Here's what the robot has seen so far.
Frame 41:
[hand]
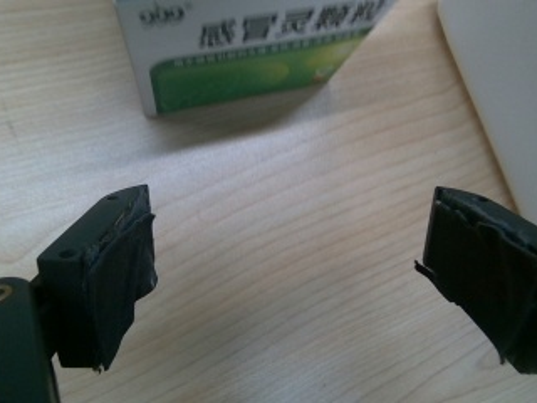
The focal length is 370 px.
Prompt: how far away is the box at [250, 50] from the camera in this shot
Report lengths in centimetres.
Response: around 12.0 centimetres

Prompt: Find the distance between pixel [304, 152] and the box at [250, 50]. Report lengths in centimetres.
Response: around 5.7 centimetres

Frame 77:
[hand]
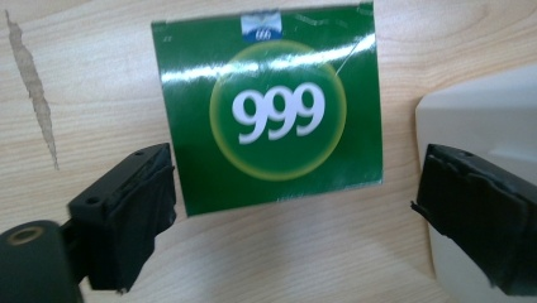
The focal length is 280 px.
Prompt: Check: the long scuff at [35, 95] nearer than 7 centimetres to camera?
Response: no

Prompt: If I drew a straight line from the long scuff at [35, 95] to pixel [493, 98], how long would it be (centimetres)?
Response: around 25.0 centimetres

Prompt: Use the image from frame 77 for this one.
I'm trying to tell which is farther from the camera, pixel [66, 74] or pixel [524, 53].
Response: pixel [524, 53]

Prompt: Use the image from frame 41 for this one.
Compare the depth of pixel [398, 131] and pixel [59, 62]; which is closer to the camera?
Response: pixel [59, 62]

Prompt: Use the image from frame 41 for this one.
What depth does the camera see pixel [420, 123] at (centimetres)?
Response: around 18.1 centimetres

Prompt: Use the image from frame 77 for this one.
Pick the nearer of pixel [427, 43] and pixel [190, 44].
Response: pixel [190, 44]

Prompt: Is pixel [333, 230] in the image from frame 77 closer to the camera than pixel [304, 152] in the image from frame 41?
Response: no

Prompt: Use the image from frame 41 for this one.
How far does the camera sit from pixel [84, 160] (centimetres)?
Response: around 14.4 centimetres

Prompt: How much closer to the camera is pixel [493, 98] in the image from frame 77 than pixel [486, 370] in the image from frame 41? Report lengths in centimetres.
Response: 4.2 centimetres

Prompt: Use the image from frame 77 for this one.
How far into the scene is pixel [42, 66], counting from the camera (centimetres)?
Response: around 16.2 centimetres

